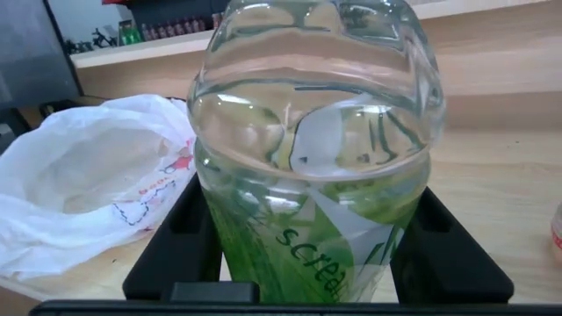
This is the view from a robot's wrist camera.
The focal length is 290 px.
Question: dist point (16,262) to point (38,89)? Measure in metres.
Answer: 0.543 m

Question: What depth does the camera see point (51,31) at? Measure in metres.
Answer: 0.654 m

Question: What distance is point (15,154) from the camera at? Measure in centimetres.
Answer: 41.5 cm

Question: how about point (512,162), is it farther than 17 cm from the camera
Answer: Yes

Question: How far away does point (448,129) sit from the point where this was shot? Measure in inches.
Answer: 17.8 in

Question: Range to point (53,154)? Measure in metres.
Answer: 0.463 m

